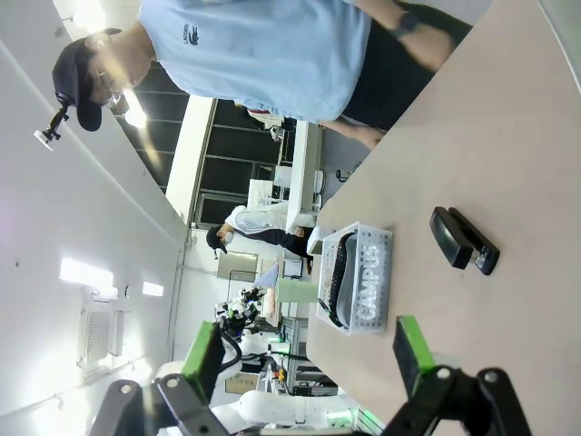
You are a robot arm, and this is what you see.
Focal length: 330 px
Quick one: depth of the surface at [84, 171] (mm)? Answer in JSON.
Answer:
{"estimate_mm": 2438}
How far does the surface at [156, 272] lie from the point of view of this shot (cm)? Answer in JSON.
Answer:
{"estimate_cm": 441.2}
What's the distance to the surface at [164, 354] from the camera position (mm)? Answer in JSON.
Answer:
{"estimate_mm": 4775}
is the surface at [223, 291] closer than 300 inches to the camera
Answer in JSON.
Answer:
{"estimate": true}
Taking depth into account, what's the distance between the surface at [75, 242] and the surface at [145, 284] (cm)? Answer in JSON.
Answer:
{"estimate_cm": 177.3}
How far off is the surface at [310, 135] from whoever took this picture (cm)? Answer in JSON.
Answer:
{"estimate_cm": 236.1}
